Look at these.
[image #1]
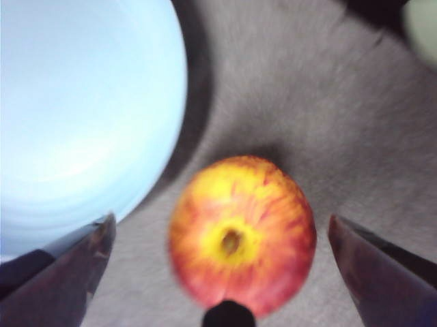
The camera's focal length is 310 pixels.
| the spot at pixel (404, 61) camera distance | 182 millimeters. |
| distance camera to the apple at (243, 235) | 129 millimeters. |
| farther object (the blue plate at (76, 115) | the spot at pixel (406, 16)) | The blue plate at (76, 115). |
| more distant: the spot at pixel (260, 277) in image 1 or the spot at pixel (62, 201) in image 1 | The spot at pixel (62, 201) in image 1. |
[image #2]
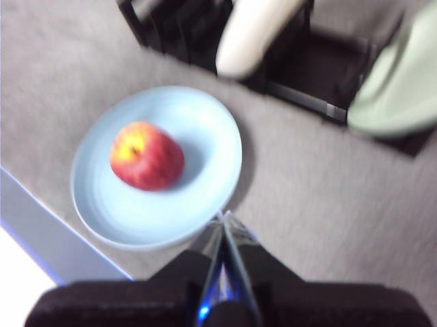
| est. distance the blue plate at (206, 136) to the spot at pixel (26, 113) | 286 millimeters. |
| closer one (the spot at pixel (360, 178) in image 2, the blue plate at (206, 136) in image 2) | The spot at pixel (360, 178) in image 2. |
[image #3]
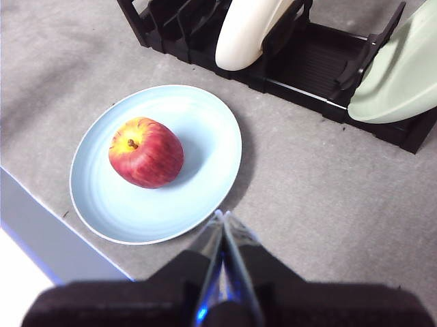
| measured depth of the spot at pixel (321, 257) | 285 millimeters. |
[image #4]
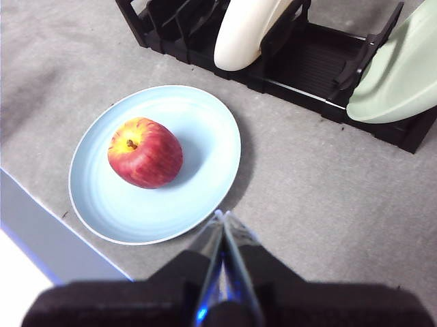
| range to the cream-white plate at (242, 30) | 272 millimeters. |
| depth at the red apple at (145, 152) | 293 millimeters. |
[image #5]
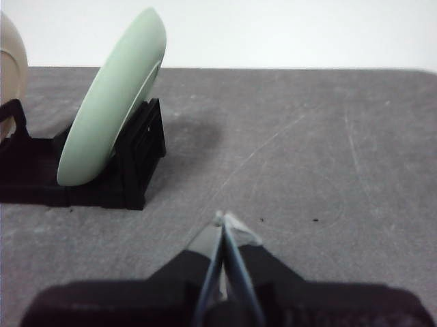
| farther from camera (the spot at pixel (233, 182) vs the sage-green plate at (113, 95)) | The spot at pixel (233, 182). |
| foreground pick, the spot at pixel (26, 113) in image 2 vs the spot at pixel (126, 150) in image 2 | The spot at pixel (126, 150) in image 2. |
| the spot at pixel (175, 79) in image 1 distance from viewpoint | 169 millimeters. |
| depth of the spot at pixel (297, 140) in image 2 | 353 millimeters. |
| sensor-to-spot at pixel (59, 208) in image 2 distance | 374 millimeters. |
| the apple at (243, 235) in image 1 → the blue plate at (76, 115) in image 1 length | 130 millimeters. |
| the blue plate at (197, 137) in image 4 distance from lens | 373 millimeters. |
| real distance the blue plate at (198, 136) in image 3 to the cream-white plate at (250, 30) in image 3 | 141 millimeters. |
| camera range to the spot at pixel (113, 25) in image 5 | 713 millimeters. |
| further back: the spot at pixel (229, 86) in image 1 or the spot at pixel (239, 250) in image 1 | The spot at pixel (229, 86) in image 1. |
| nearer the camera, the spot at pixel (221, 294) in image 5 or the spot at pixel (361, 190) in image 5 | The spot at pixel (221, 294) in image 5. |
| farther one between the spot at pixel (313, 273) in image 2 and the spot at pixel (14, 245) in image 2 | The spot at pixel (14, 245) in image 2. |
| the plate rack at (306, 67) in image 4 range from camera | 388 millimeters. |
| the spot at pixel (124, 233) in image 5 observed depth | 294 millimeters. |
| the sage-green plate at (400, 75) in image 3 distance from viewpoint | 328 millimeters. |
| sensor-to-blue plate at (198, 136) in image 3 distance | 373 millimeters. |
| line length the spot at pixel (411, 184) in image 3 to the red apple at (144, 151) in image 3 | 258 millimeters. |
